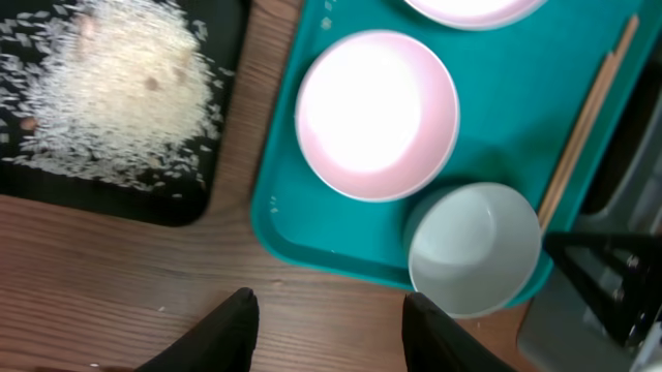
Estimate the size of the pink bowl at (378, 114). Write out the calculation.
True size: about 12.1 cm
Opposite edges: (377, 31), (377, 200)
Apparent size = 200 - 31 = 169 px
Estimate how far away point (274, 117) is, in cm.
26.3
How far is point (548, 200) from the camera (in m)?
0.331
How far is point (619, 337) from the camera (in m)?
0.191
